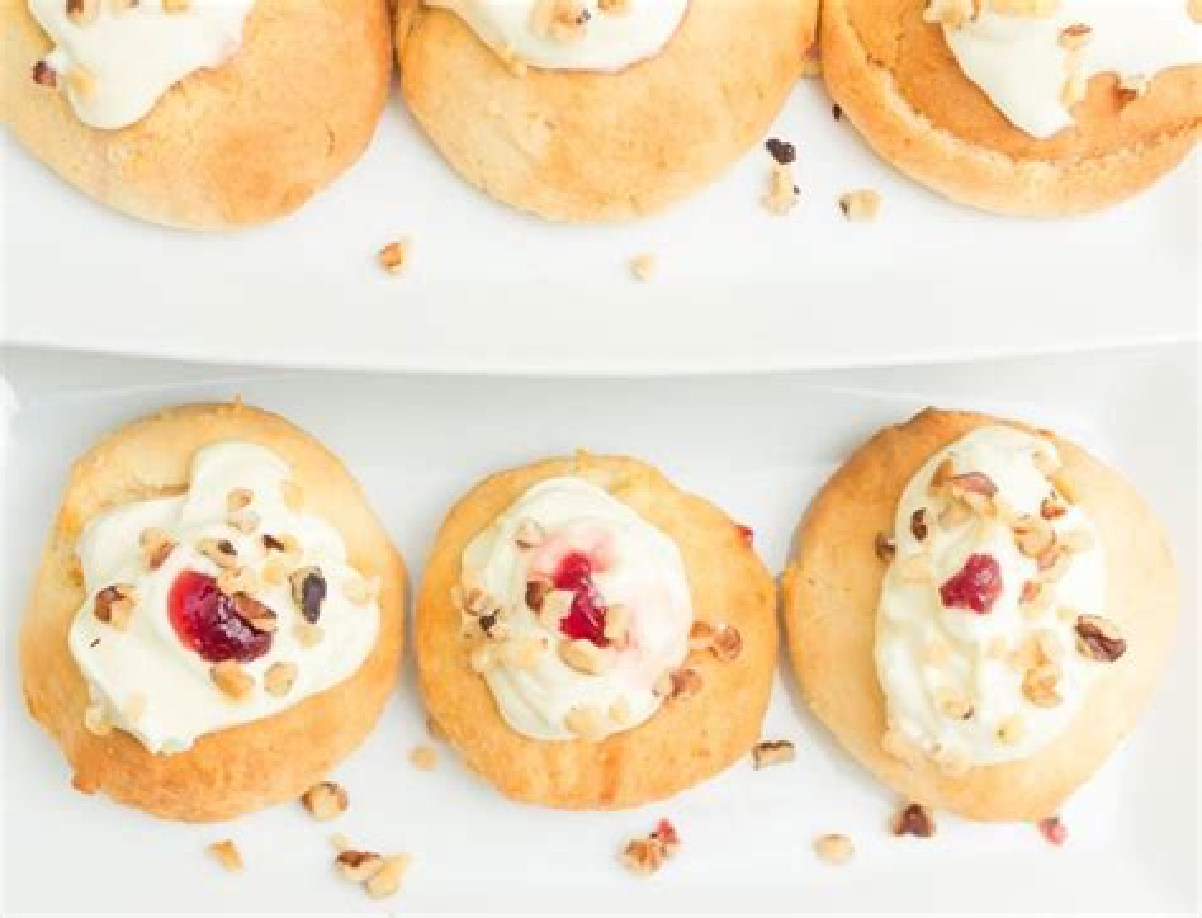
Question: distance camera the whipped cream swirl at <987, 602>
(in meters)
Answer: 0.43

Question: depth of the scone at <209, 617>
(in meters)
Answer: 0.42

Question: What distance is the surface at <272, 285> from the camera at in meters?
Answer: 0.42

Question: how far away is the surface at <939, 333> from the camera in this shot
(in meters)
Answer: 0.43

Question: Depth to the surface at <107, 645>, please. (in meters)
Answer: 0.43

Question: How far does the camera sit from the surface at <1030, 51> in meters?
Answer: 0.41

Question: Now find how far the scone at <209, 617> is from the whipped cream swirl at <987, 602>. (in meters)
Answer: 0.14

